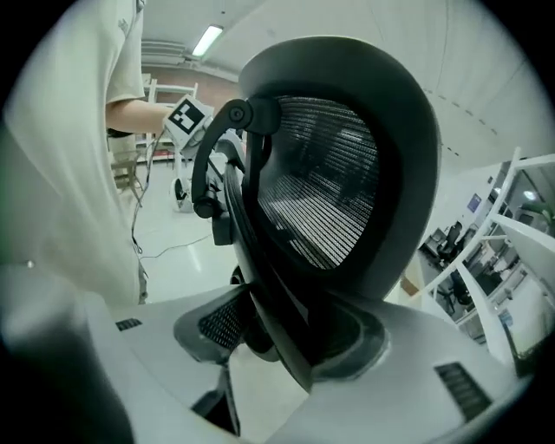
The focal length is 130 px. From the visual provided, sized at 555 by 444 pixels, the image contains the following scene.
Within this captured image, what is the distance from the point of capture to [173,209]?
153.4 cm

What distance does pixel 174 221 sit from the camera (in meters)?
1.386

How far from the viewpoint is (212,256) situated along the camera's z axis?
1.214 meters

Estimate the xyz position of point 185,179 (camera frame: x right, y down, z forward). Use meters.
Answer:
(-1.218, -0.549, 1.471)

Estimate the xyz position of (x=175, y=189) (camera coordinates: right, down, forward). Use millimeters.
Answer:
(-1276, -402, 1371)

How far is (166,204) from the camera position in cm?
157.0

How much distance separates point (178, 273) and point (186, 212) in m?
0.900

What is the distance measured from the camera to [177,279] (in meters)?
0.909

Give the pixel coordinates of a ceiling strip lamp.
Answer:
(205,39)

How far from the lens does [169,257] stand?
1.024m

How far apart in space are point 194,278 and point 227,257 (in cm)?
38.3

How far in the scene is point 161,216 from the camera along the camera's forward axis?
4.493 feet

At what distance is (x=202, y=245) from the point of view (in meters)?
1.268
